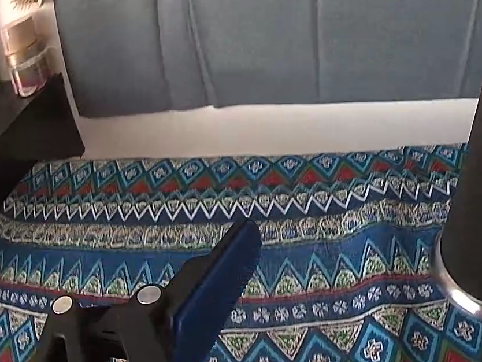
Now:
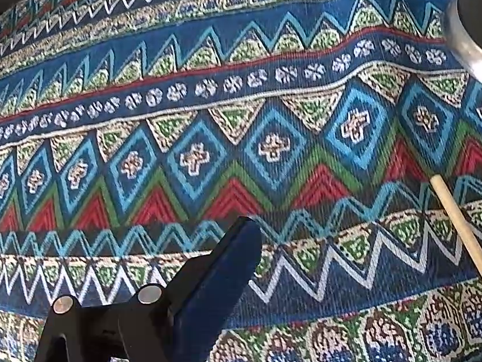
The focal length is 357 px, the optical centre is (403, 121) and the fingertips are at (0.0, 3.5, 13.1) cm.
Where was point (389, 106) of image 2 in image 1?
[395, 337]
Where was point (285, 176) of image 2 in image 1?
out of view
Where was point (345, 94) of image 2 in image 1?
[364, 327]
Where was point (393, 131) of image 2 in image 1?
[398, 354]
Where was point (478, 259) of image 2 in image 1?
out of view
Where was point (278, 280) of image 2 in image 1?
out of view
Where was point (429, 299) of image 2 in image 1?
out of view
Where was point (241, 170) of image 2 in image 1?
out of view
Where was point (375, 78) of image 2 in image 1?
[385, 319]
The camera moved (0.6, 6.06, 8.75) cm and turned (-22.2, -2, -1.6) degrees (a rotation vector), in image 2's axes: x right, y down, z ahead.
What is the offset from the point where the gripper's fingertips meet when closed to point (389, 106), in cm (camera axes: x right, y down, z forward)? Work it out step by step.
In image 1: (395, 337)
Lens distortion: too large to triangulate
Depth ≈ 15.5 cm
Right of the camera = (x - centre x) * depth / focal length = (389 - 403) * 15.5 / 357 = -0.6 cm
Down from the camera = (y - centre y) * depth / focal length = (106 - 121) * 15.5 / 357 = -0.7 cm
From the fingertips = (right, down, depth) - fingertips = (-0.6, -0.7, 15.5) - (0.0, 3.5, 13.1) = (-0.6, -4.2, 2.4) cm
Would closing now pinch that exact spot? no
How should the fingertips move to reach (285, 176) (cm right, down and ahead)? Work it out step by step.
In image 1: out of view, so can't triangulate
Depth ≈ 13.8 cm
Right of the camera ≈ -4.8 cm
Down from the camera ≈ 2.2 cm
From the fingertips = (right, down, depth) - fingertips = (-4.8, 2.2, 13.8) - (0.0, 3.5, 13.1) = (-4.8, -1.3, 0.7) cm
Would closing now pinch that exact spot? maybe
